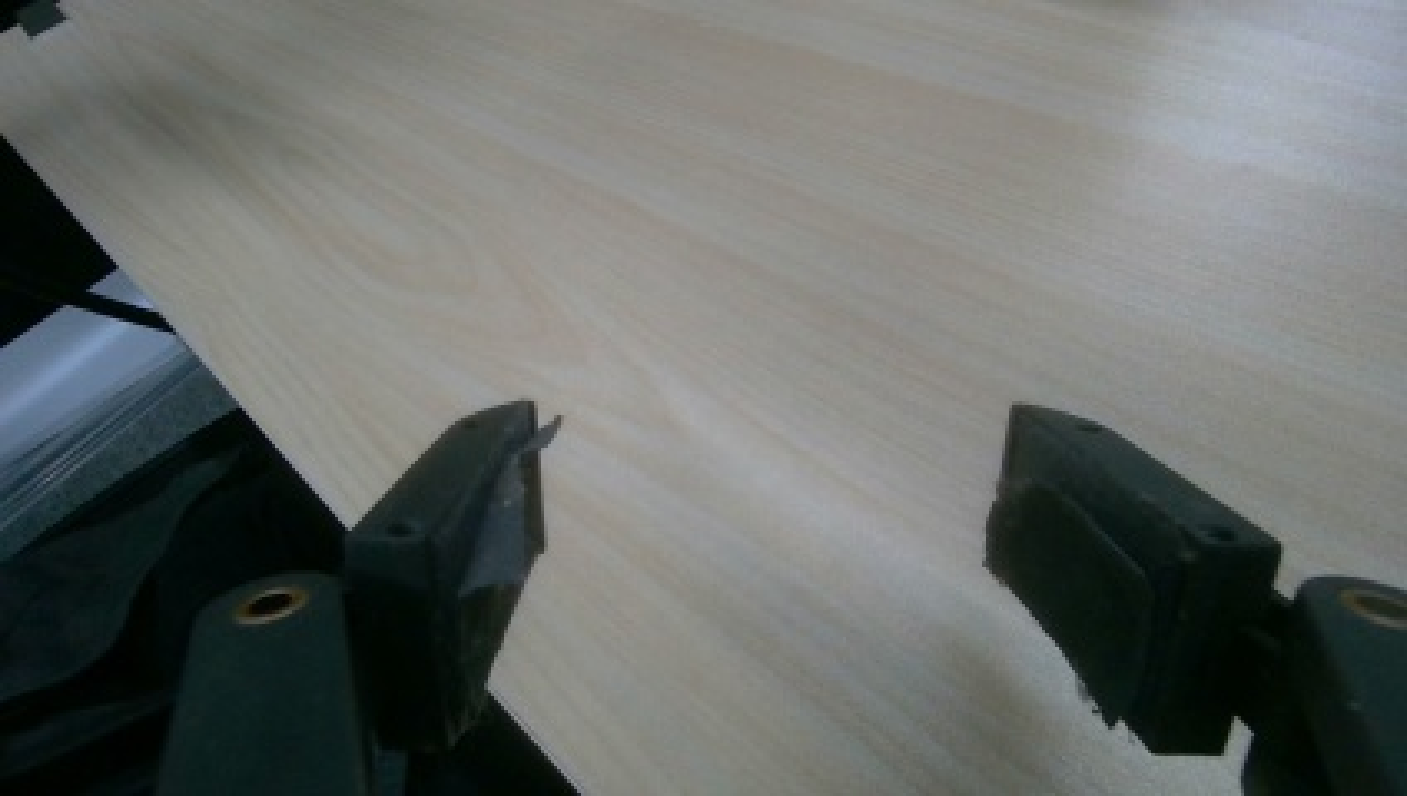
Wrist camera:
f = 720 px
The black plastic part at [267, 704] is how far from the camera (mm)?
66
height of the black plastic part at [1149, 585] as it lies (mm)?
52
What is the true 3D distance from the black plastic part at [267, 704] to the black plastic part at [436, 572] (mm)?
19
